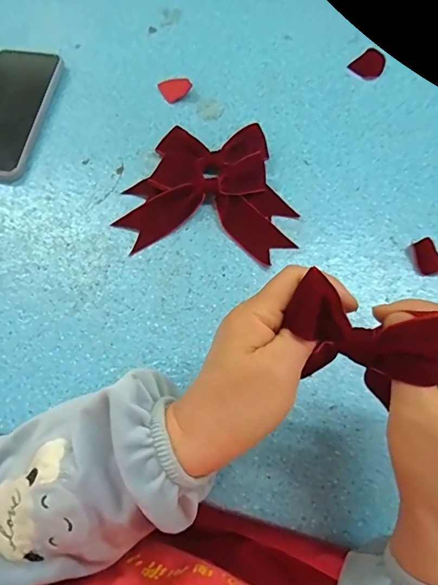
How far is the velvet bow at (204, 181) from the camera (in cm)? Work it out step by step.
Edges: (122, 217), (298, 217)
Actual size ≈ 17.0 cm
Size in pixels = 298 - 122 = 176 px
Focal length ≈ 430 px
Distance = focal length * actual size / size in pixels = 430 * 17.0 / 176 = 41.5 cm
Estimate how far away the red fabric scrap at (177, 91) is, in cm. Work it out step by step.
Edges: (157, 86), (192, 86)
Actual size ≈ 3.9 cm
Size in pixels = 192 - 157 = 35 px
Distance = focal length * actual size / size in pixels = 430 * 3.9 / 35 = 47.9 cm
